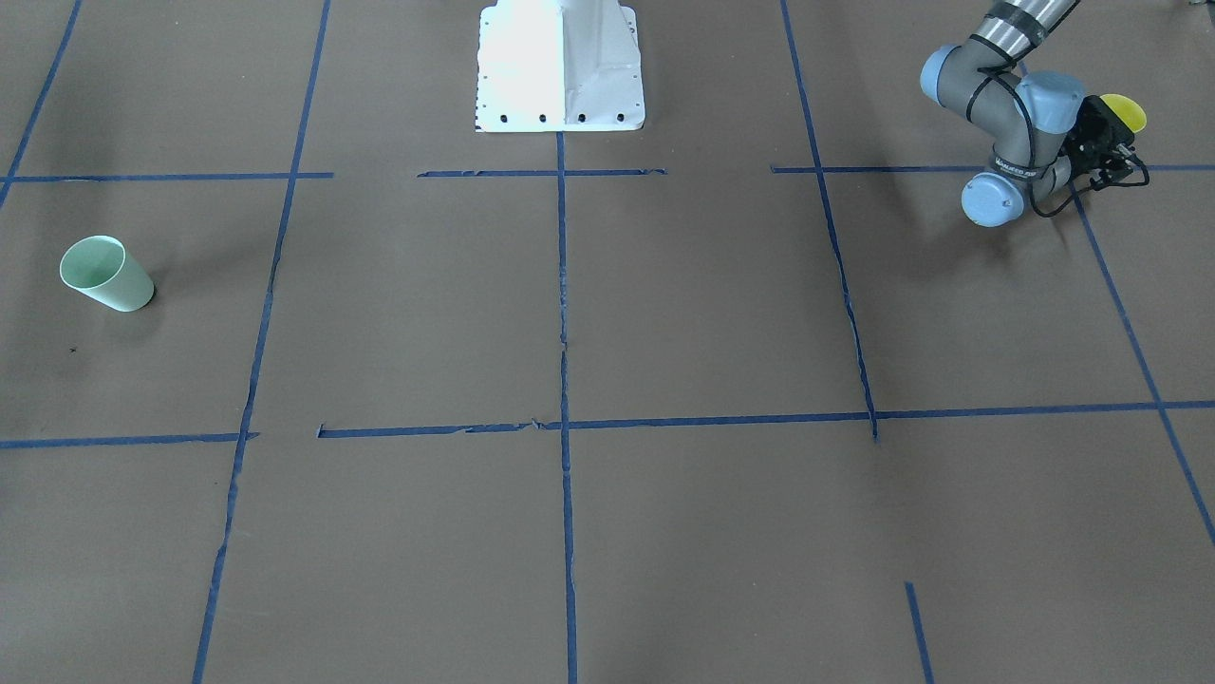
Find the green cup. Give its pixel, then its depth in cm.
(101, 267), 85.2 cm
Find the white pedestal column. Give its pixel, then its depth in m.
(546, 66), 1.001 m
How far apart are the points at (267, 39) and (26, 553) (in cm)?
81.9
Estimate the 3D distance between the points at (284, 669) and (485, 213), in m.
0.62
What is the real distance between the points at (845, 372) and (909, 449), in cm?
12.5
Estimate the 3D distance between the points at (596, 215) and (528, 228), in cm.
10.2
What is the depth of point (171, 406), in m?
0.82
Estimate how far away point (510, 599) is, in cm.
75.0
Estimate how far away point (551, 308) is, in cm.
89.9
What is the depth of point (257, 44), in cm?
107.4
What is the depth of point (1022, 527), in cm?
80.8
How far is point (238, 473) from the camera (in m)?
0.79
